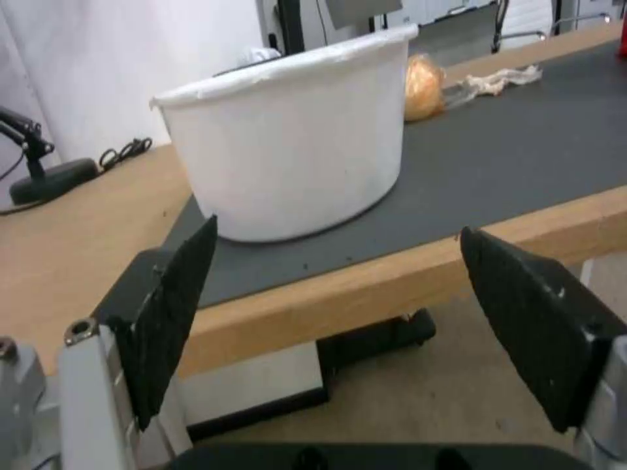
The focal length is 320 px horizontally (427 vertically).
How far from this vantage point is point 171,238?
0.297 metres

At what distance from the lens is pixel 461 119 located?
1.308ft

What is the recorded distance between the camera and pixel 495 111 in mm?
390

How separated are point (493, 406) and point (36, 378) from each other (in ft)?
4.024

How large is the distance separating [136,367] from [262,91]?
0.474 feet

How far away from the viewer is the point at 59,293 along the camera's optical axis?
0.900 feet

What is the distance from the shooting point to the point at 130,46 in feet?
2.417

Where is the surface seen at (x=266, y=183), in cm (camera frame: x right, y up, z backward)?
(-3.2, 2.7, -22.1)

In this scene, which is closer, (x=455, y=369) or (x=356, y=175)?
(x=356, y=175)

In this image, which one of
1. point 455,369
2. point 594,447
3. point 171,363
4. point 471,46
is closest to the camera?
point 594,447

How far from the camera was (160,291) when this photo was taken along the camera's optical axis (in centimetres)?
8.8

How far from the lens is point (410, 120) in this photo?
0.434 m

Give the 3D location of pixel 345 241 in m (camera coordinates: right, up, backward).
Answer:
(0.024, -0.003, -0.233)

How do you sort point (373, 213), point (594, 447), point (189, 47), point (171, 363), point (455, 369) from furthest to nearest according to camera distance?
point (455, 369) → point (189, 47) → point (373, 213) → point (171, 363) → point (594, 447)

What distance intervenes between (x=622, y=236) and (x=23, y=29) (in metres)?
1.047

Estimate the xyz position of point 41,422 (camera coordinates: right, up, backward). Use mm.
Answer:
(-61, -32, -71)

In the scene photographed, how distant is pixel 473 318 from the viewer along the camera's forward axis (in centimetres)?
133.0

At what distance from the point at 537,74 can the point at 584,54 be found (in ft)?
0.507

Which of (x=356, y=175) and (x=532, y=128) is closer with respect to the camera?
(x=356, y=175)

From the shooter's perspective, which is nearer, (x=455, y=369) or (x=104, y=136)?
(x=104, y=136)

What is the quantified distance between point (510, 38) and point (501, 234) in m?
2.537

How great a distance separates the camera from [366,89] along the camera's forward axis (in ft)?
0.693

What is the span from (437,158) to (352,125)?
0.450ft
